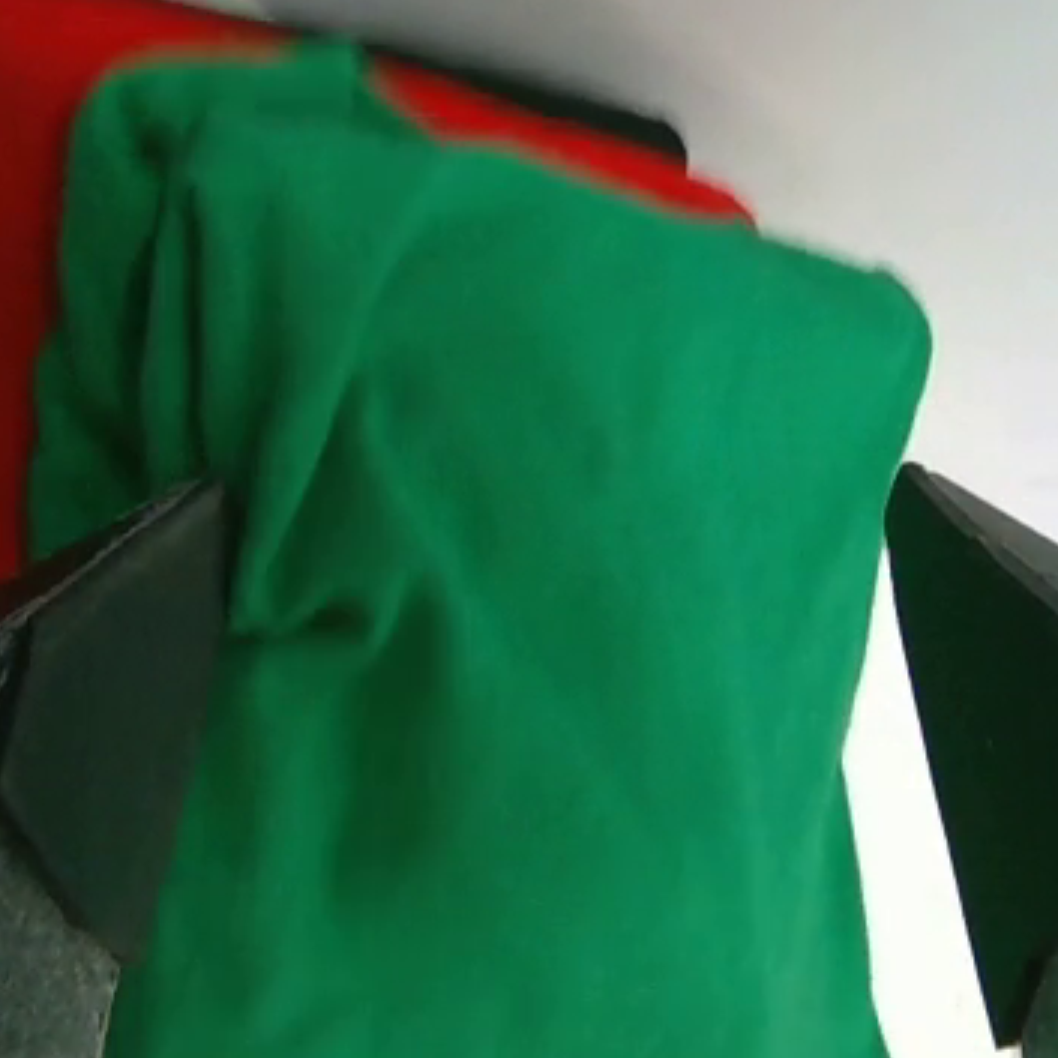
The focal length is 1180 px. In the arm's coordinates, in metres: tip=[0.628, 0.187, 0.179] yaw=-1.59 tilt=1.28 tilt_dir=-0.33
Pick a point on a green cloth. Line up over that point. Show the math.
Green cloth: at (666, 394)
Spot straight below the gripper: (415, 528)
Gap right in the picture ≈ 0.055 m
Gap up in the picture ≈ 0.029 m
Picture right, in the arm's axes = (cos(yaw), sin(yaw)) = (cos(-1.59), sin(-1.59)) = (-0.019, -1.000)
Picture up, in the arm's axes = (-sin(yaw), cos(yaw)) = (1.000, -0.019)
Move = gap right · picture right + gap up · picture up = 0.055 · (-0.019, -1.000) + 0.029 · (1.000, -0.019) = (0.028, -0.056) m
Target = tip + move = (0.628, 0.187) + (0.028, -0.056) = (0.656, 0.131) m
Length of the move = √(0.028² + (-0.056)²) = 0.063 m
Lined up to begin with (within 0.02 m)? 0.063 ≥ 0.02, so no
